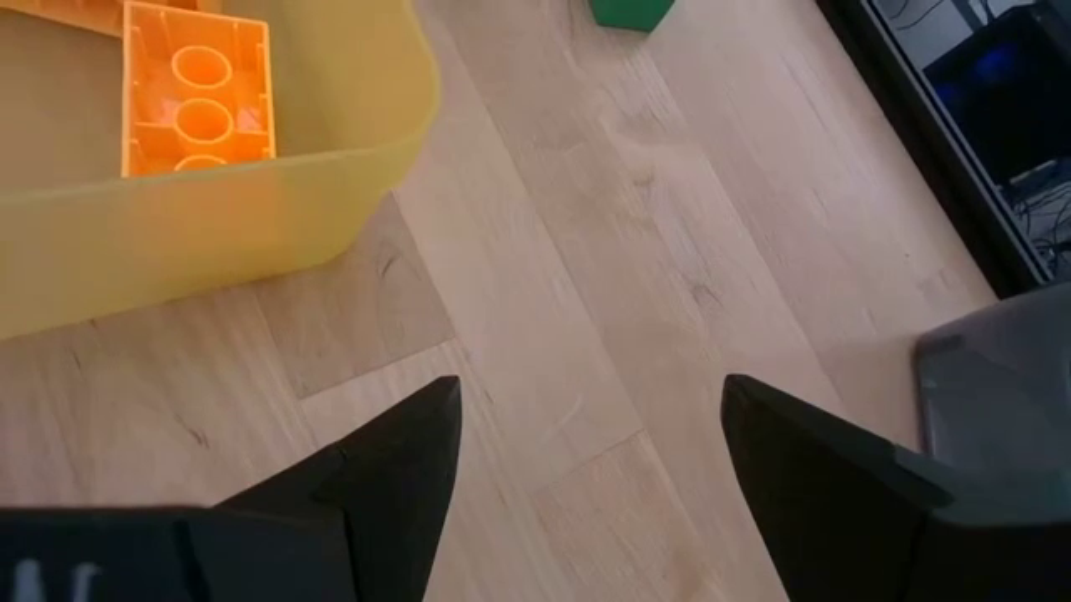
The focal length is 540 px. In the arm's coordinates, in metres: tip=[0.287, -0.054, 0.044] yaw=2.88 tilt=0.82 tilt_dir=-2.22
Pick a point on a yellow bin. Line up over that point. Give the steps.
Yellow bin: at (117, 244)
Spot straight below the gripper: (504, 433)
Gap right in the image ≈ -0.087 m
Gap up in the image ≈ 0.021 m
Image right, in the arm's axes = (cos(yaw), sin(yaw)) = (cos(2.88), sin(2.88)) = (-0.966, 0.259)
Image up, in the arm's axes = (-sin(yaw), cos(yaw)) = (-0.259, -0.966)
Move = gap right · image right + gap up · image up = -0.087 · (-0.966, 0.259) + 0.021 · (-0.259, -0.966) = (0.079, -0.043) m
Goal = tip + move = (0.287, -0.054) + (0.079, -0.043) = (0.366, -0.097) m
Length of the move = √(0.079² + (-0.043)²) = 0.090 m
Lined up already (within 0.02 m)? 0.090 ≥ 0.02, so no
